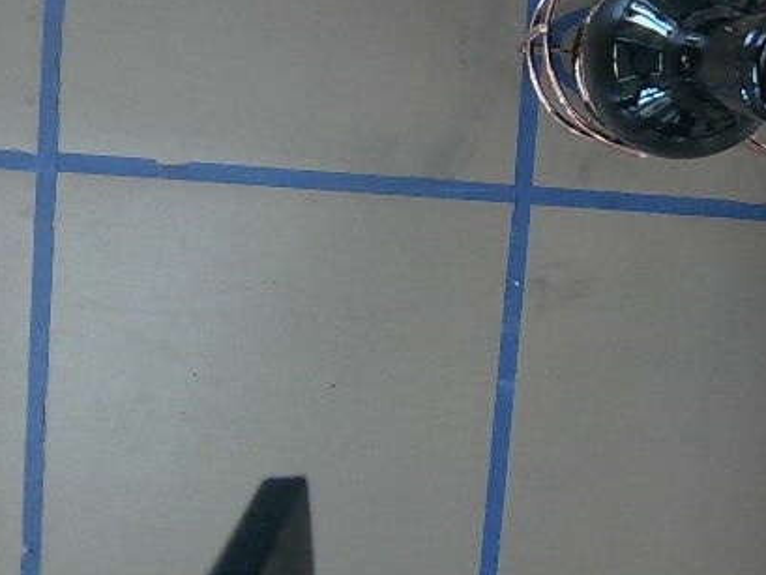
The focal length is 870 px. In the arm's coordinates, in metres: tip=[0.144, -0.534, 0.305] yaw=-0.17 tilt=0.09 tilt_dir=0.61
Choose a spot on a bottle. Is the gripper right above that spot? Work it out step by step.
Bottle: at (690, 60)
Where the gripper would land: (491, 266)
Error right in the image ≈ 0.054 m
Error up in the image ≈ 0.089 m
Image right, in the arm's axes = (cos(yaw), sin(yaw)) = (cos(-0.17), sin(-0.17)) = (0.986, -0.169)
Image up, in the arm's axes = (-sin(yaw), cos(yaw)) = (0.169, 0.986)
Move = error right · image right + error up · image up = 0.054 · (0.986, -0.169) + 0.089 · (0.169, 0.986) = (0.068, 0.079) m
Target = tip + move = (0.144, -0.534) + (0.068, 0.079) = (0.212, -0.455) m
Length of the move = √(0.068² + 0.079²) = 0.104 m
Lined up (within 0.02 m)? 0.104 ≥ 0.02, so no
